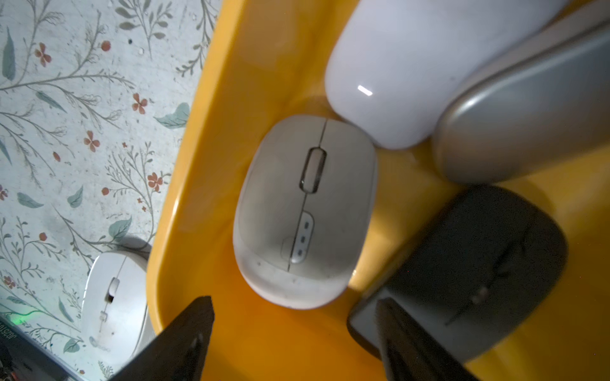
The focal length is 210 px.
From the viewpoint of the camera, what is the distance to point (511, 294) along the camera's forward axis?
3.67 inches

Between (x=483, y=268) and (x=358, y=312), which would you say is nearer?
(x=483, y=268)

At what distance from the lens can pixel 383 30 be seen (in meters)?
0.08

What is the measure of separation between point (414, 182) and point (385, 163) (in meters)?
0.02

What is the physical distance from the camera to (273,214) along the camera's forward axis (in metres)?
0.09

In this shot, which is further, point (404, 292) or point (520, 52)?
point (404, 292)

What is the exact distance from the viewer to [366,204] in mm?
90

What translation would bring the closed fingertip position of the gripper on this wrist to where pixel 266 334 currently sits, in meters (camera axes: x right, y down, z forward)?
(-0.018, 0.032, 0.033)

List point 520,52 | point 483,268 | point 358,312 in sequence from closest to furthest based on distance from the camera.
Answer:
point 520,52 → point 483,268 → point 358,312

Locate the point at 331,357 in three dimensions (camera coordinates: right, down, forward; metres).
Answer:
(0.023, 0.102, 0.136)

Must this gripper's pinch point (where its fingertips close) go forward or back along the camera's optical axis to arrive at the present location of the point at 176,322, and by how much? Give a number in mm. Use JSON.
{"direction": "back", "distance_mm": 19}

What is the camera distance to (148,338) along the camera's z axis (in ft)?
0.56

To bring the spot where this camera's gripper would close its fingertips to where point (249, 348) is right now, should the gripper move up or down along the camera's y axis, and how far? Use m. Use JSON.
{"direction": "down", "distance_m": 0.034}

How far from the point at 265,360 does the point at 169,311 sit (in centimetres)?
6.4

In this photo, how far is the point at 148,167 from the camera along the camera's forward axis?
161 mm

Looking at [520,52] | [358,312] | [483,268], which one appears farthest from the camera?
[358,312]

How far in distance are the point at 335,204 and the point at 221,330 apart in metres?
0.09

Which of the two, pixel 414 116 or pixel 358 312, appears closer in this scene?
pixel 414 116

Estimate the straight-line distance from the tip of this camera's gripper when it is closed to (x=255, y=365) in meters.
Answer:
0.05

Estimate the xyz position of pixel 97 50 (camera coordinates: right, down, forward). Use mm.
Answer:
(-136, -86, 146)

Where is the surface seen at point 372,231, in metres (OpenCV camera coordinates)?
(0.044, 0.024, 0.123)

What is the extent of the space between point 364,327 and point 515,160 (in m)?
0.10

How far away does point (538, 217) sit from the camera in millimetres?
90

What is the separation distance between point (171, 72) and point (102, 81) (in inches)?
2.31

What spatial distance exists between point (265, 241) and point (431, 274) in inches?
3.04

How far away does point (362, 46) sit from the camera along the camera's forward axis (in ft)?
0.27

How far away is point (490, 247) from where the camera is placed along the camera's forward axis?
0.307ft
